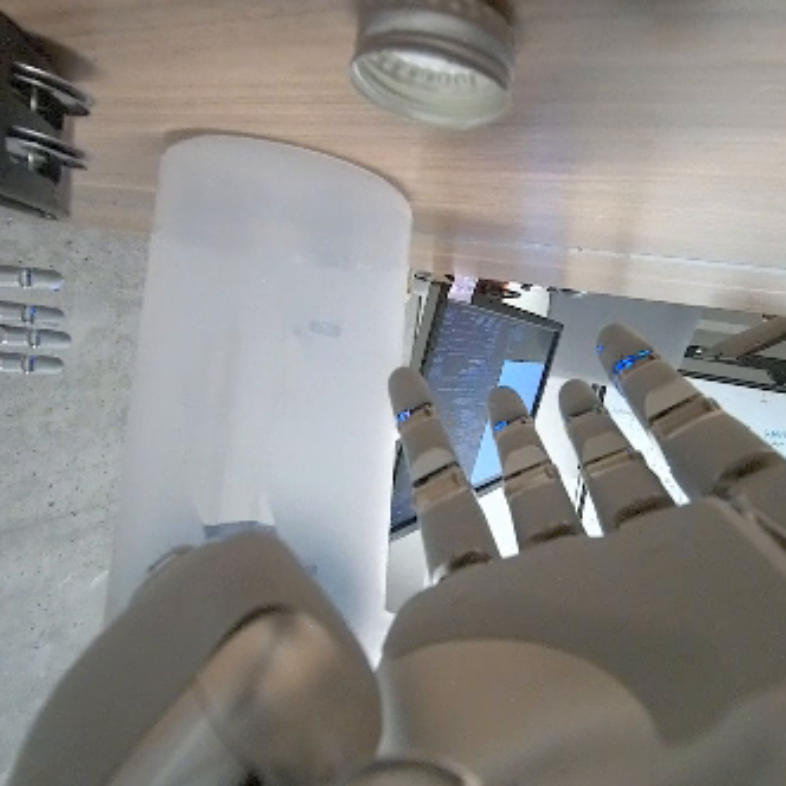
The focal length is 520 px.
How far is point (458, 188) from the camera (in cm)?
26.3
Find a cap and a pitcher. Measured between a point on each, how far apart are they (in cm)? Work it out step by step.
Cap: at (432, 48), depth: about 10.7 cm
Pitcher: at (263, 379), depth: about 24.3 cm
Difference across the image: about 9.6 cm
Depth difference = 24.3 - 10.7 = 13.6 cm
Straight-line distance = sqrt(difference across the image^2 + depth difference^2) = sqrt(9.6^2 + 13.6^2) = 16.6 cm
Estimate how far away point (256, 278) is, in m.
0.240
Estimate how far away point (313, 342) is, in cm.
24.9
